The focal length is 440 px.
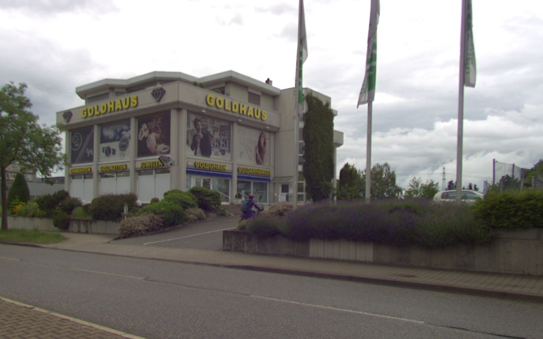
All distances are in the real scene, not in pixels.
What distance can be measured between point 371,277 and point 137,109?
2871cm

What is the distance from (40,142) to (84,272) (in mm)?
14840

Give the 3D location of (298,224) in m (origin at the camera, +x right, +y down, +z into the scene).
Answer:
(0.79, 1.60, 13.18)

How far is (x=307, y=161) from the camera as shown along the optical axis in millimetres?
41976

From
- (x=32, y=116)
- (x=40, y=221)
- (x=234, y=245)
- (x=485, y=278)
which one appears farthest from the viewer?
(x=40, y=221)

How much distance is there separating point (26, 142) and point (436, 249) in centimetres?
2429

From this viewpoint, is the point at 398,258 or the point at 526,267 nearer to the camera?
the point at 526,267

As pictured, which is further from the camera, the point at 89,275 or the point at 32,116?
the point at 32,116

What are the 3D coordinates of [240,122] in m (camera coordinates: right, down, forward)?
(-2.66, -3.89, 38.04)

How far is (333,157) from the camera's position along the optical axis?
45.8 meters

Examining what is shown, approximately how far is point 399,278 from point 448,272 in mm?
1563

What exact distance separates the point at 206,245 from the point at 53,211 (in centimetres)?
2024

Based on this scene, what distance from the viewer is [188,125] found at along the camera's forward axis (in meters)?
33.8

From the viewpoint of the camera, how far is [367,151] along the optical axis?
13.6m

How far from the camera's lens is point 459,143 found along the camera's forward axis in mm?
12307

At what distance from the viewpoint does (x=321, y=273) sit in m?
10.6

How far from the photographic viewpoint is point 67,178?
4093 cm

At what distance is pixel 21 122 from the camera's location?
21813 mm

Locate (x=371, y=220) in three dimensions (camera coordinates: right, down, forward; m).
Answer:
(2.66, 1.35, 12.13)

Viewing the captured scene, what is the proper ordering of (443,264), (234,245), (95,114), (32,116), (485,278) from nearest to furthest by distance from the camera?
(485,278) → (443,264) → (234,245) → (32,116) → (95,114)

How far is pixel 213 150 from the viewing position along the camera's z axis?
1423 inches

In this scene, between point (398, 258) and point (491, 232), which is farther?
point (398, 258)

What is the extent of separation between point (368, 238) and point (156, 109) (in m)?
25.0
